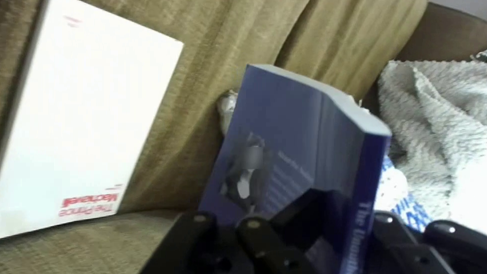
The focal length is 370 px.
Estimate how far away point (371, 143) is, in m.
0.114
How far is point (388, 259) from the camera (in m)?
0.103
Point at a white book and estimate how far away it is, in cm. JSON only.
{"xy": [101, 60], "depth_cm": 28.1}
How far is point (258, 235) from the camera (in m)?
0.117
